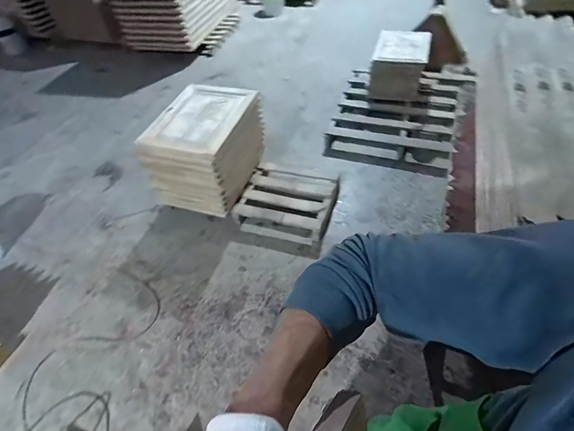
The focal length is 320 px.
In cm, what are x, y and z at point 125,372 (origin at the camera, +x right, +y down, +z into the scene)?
(-72.1, 69.9, 142.5)

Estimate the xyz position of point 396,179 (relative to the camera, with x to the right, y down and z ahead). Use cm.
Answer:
(70.1, -23.3, 205.4)

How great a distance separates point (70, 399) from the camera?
1.352 meters

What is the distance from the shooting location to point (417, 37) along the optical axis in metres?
2.276

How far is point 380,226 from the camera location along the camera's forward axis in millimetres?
1852

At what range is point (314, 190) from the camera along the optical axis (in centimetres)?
195.5

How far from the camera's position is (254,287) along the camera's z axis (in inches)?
64.59

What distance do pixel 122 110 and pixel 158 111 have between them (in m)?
0.268

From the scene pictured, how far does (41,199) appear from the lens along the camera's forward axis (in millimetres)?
2138

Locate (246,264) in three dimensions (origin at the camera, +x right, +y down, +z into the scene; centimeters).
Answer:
(-21.4, 26.4, 171.4)

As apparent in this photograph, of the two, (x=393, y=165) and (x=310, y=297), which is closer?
(x=310, y=297)

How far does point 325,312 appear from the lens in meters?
0.264

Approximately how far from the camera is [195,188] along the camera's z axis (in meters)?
1.712

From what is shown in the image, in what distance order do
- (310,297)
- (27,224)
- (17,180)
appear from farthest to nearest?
(17,180) → (27,224) → (310,297)

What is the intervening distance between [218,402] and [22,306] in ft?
3.754

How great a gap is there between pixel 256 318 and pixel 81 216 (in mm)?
1317

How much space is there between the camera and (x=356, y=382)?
1312 mm

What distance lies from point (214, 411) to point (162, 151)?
1.168 metres

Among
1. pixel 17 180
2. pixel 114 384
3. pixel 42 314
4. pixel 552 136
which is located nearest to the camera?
pixel 552 136

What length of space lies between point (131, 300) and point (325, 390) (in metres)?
1.058

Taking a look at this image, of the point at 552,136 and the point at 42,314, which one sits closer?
the point at 552,136

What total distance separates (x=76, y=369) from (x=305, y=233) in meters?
1.267
